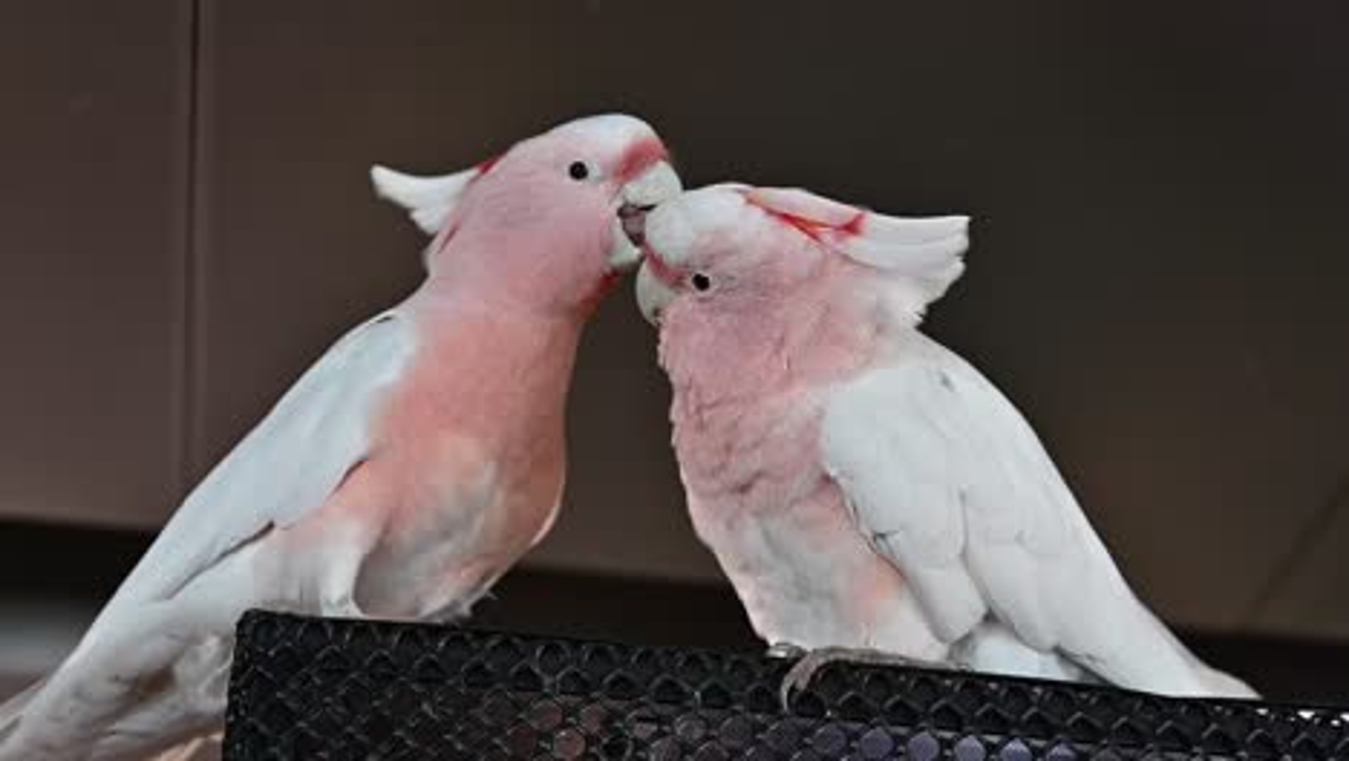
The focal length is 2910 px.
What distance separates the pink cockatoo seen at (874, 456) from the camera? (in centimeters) Approximately 118.3 cm
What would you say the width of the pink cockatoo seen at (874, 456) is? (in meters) Approximately 0.132 m
